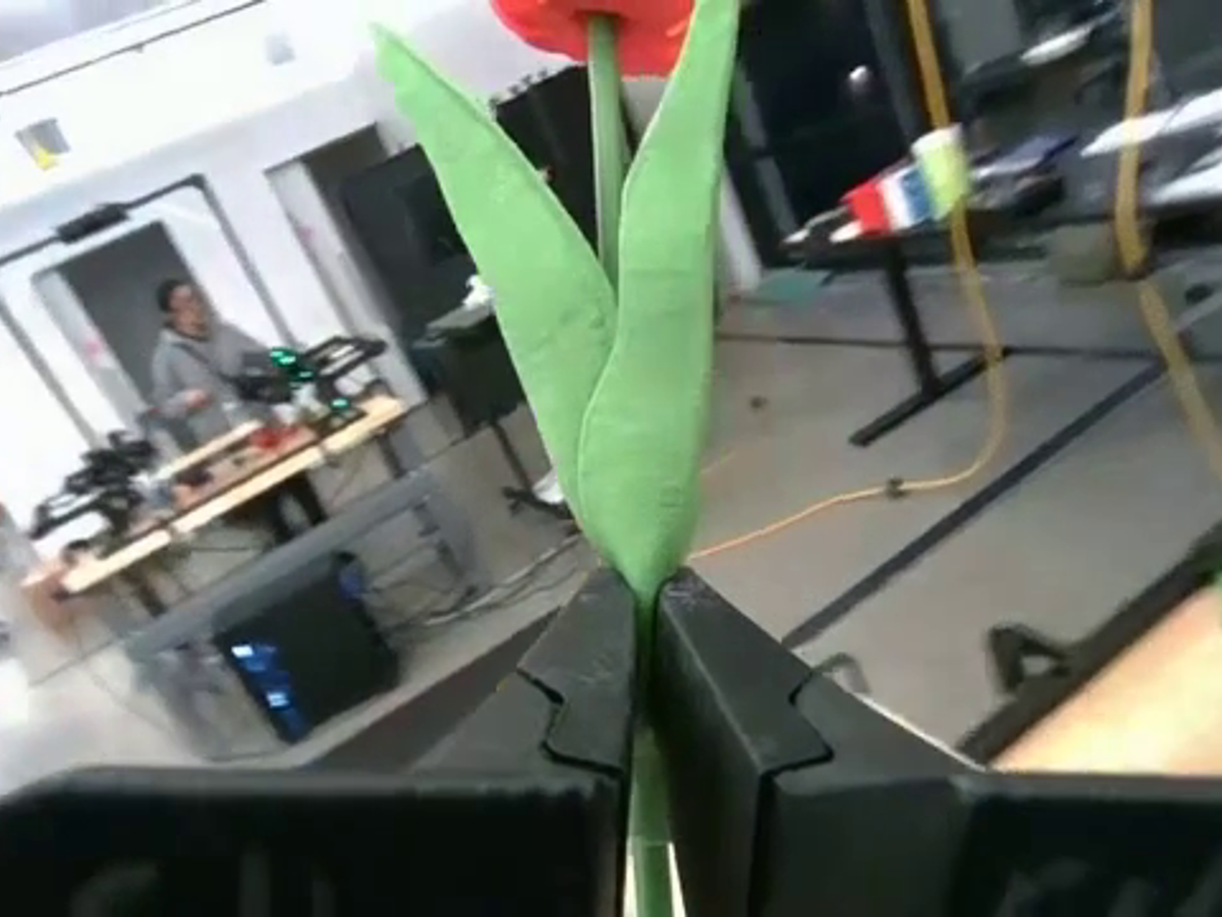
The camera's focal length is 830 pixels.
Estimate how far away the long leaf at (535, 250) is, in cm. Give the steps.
Real span ≈ 1.4 cm
Edge pixels: (481, 275), (579, 232)
Span in the image = √((579 - 481)² + (275 - 232)²) = 107 px
Distance = focal length × real span / span in the image = 830 × 1.4 / 107 = 10.9 cm
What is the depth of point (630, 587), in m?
0.10
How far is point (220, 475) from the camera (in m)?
2.93
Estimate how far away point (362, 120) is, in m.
3.76
